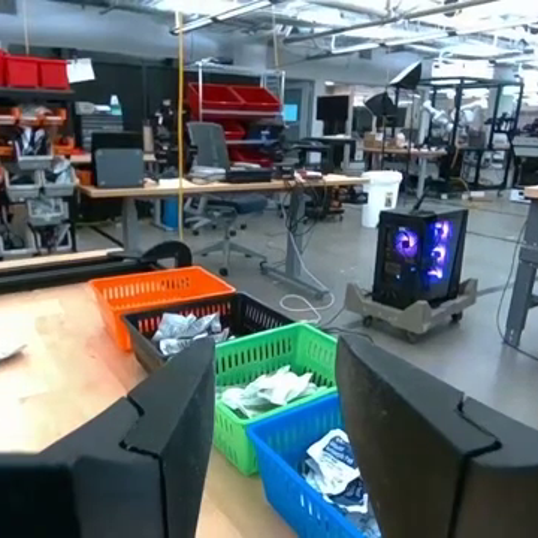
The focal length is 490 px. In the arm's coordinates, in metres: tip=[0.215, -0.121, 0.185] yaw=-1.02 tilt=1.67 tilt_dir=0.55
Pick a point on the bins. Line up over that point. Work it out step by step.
Bins: pixel (271, 434)
Where the gripper would land: below the picture
Offset right in the picture ≈ 0.019 m
Offset up in the picture ≈ 0.183 m
Picture right, in the arm's axes = (cos(yaw), sin(yaw)) = (cos(-1.02), sin(-1.02)) = (0.523, -0.852)
Picture up, in the arm's axes = (-sin(yaw), cos(yaw)) = (0.852, 0.523)
Move = offset right × picture right + offset up × picture up = 0.019 × (0.523, -0.852) + 0.183 × (0.852, 0.523) = (0.166, 0.080) m
Target = tip + move = (0.215, -0.121) + (0.166, 0.080) = (0.381, -0.041) m
Distance to move = √(0.166² + 0.080²) = 0.184 m
Lined up to begin with (within 0.02 m)? 0.184 ≥ 0.02, so no
